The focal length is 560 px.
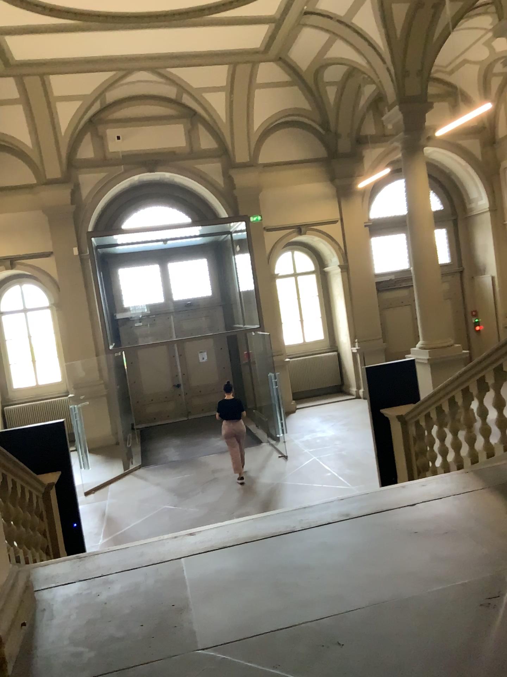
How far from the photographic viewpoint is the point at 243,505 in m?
4.78

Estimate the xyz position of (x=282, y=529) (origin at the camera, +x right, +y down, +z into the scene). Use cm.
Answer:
(19, 127, 372)

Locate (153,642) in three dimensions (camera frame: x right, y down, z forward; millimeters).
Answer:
(-478, 1442, 2656)

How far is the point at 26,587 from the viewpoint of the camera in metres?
3.05

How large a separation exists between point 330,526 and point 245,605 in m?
1.01

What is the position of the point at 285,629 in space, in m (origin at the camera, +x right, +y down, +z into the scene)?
(0.14, 1.35, 2.60)

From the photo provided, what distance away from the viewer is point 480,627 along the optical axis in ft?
7.96

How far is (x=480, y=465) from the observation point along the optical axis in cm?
430

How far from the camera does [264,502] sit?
4738mm

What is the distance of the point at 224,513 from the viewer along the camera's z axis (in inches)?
186

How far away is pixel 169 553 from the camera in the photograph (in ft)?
11.8

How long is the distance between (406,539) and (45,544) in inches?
106

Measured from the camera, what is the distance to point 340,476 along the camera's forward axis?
4.97 meters

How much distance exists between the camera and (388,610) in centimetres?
263
